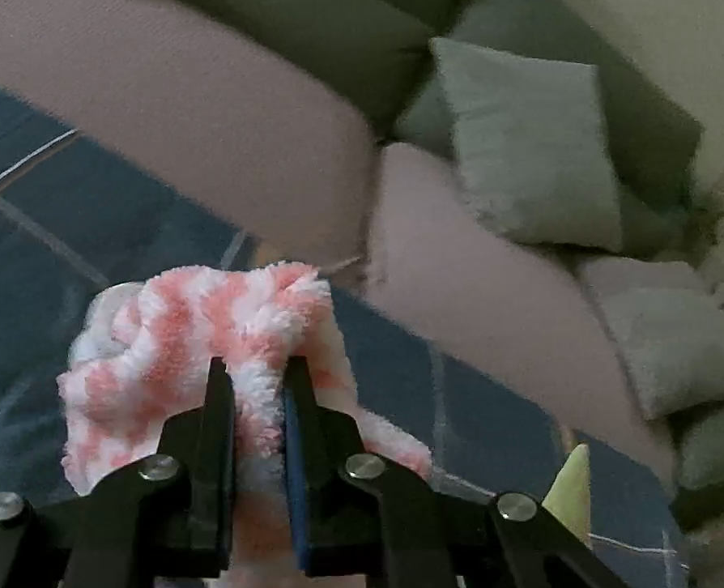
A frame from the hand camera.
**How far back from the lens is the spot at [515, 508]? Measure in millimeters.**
73 millimeters

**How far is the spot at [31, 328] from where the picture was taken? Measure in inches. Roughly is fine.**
11 inches

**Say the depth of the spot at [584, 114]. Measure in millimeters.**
901 millimeters

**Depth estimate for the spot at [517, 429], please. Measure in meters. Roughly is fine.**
0.53 meters

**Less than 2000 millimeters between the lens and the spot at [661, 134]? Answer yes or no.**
yes

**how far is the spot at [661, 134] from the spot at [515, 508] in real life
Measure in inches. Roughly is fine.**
52 inches

